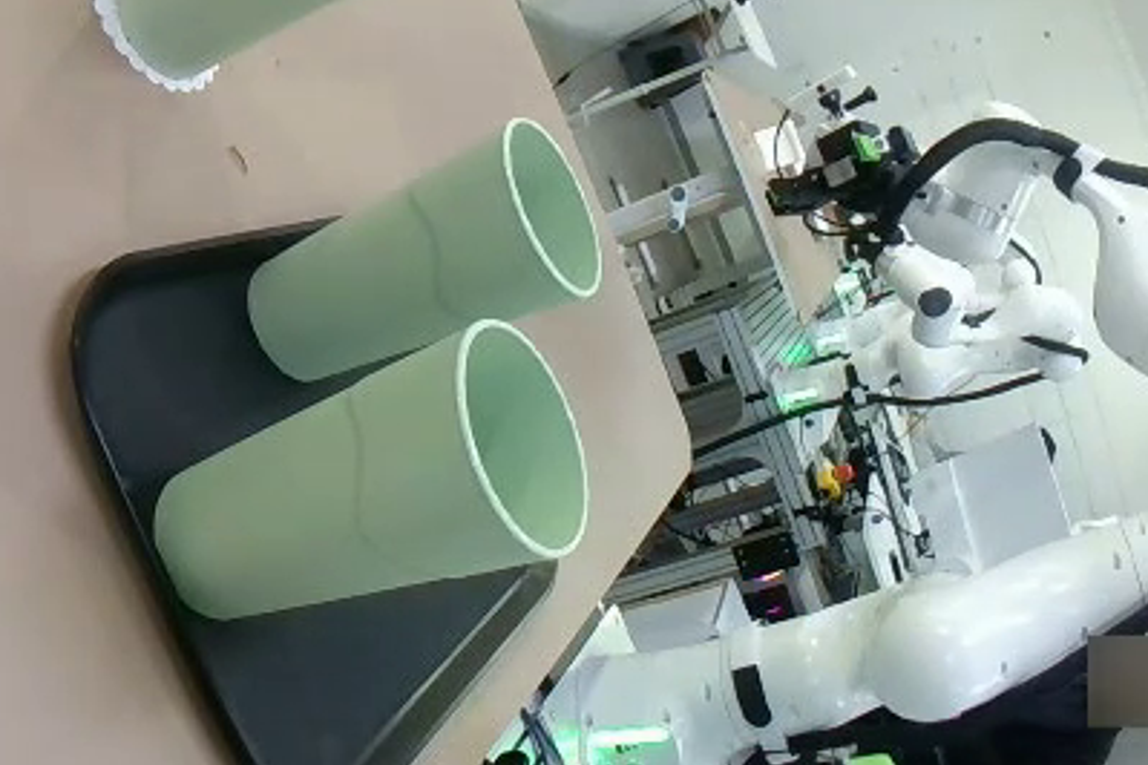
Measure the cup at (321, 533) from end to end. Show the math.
Actual size ~ 16.8 cm
Opposite edges: (184, 600), (570, 414)
Apparent size = sqrt((570 - 184)**2 + (600 - 414)**2) = 428 px
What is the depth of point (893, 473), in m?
2.41
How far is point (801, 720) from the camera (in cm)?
92.5
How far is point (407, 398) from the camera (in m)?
0.33
